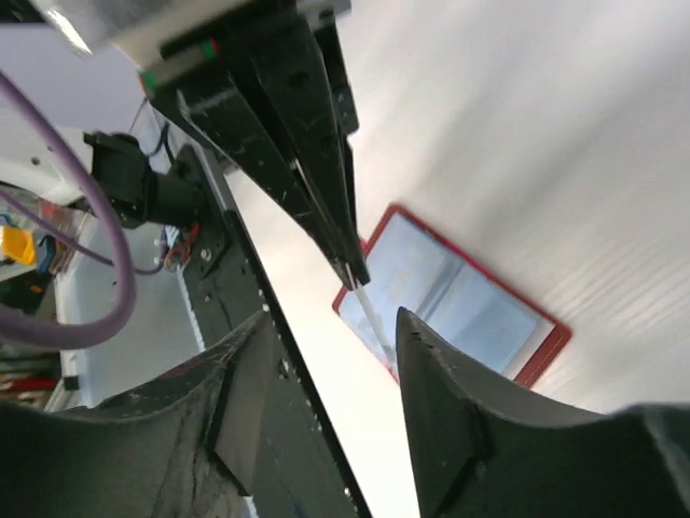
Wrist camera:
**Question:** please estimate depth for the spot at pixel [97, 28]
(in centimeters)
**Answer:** 9.8cm

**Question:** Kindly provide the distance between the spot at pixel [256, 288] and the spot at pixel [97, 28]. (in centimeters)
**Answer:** 35.6cm

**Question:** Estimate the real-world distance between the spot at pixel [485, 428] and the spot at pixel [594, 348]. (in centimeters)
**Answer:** 20.6cm

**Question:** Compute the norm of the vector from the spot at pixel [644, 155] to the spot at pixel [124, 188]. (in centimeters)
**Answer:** 44.7cm

